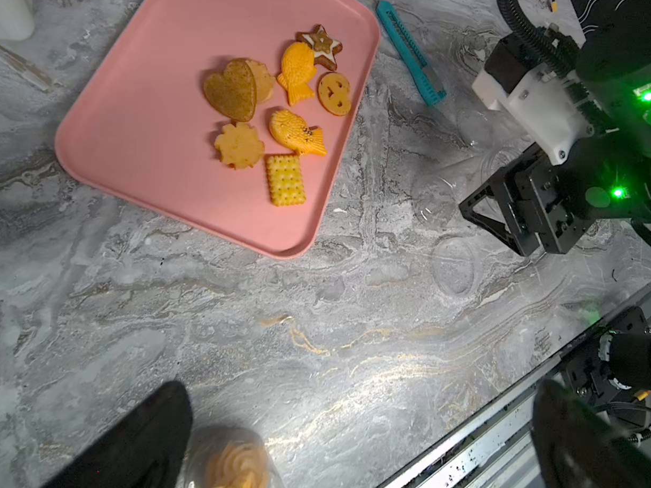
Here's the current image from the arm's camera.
Taken left-right from the claw, the pink tray near x=194, y=38 is located 16.5 centimeters left.
The gripper's remaining advance to be level with the pink tray near x=194, y=38 is 31.7 centimeters.
From the fingertips, the distance to the teal utility knife near x=408, y=51 comes to 43.2 centimeters.
To bring the jaws onto the pink tray near x=194, y=38 vertically in the wrist view, the gripper should travel 6.5 centimeters up.
